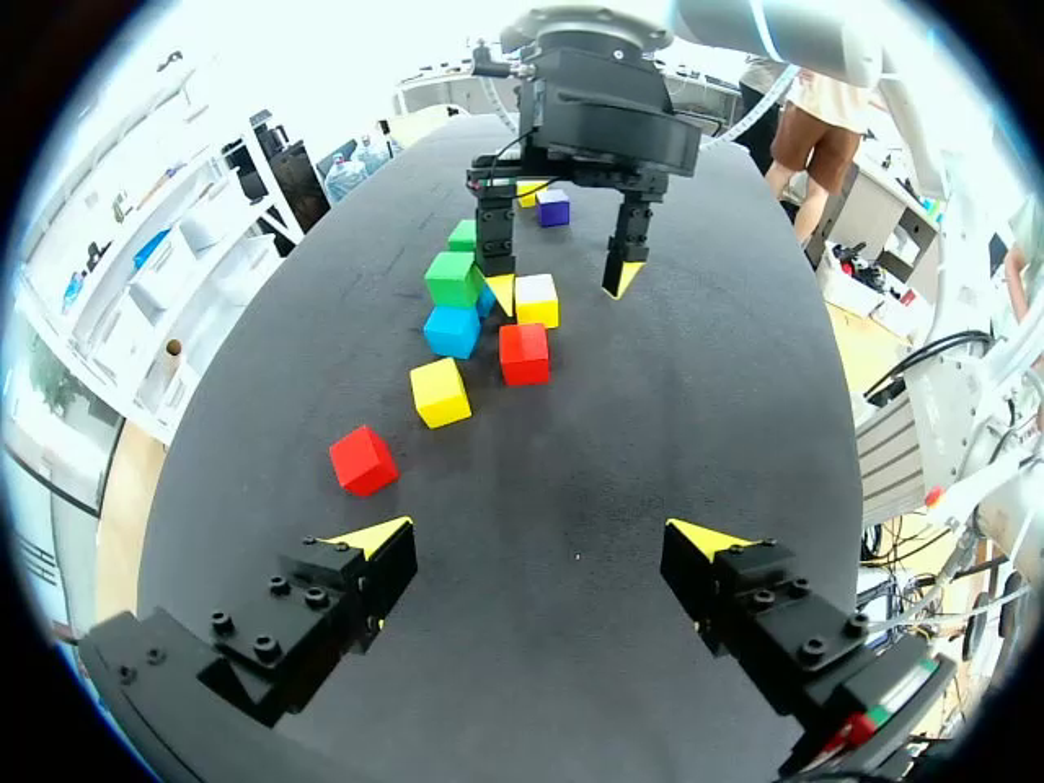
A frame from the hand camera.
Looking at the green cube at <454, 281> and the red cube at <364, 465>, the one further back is the green cube.
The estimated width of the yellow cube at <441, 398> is 3 cm.
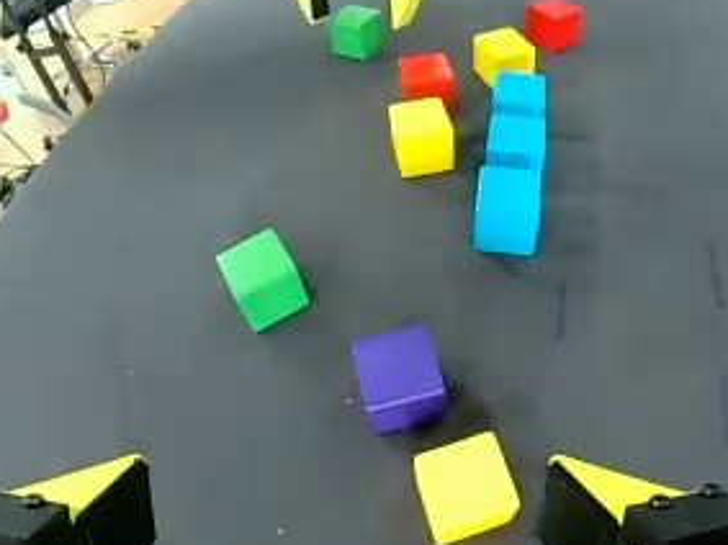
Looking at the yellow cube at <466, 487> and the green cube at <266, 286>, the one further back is the green cube.
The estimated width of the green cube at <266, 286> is 3 cm.
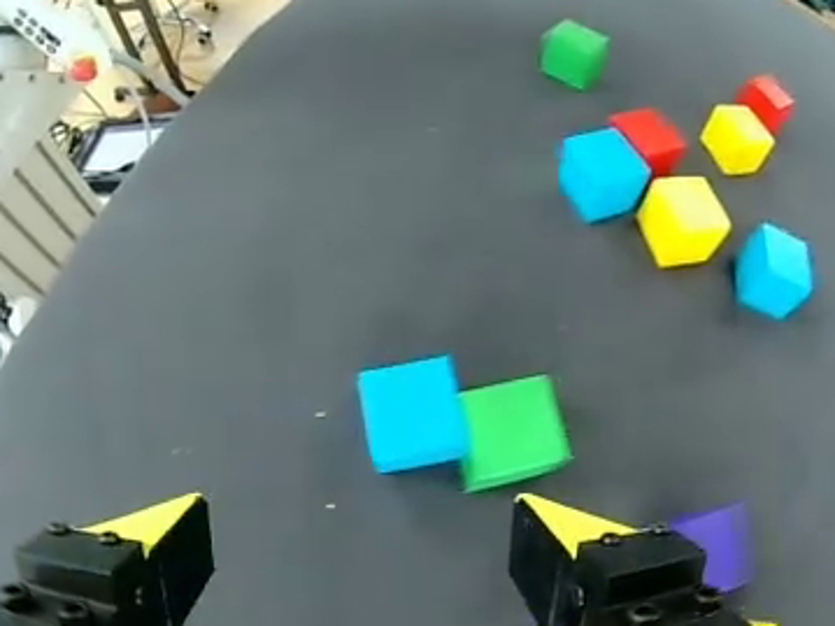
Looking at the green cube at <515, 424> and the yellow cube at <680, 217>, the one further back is the yellow cube.
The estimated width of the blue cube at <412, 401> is 3 cm.
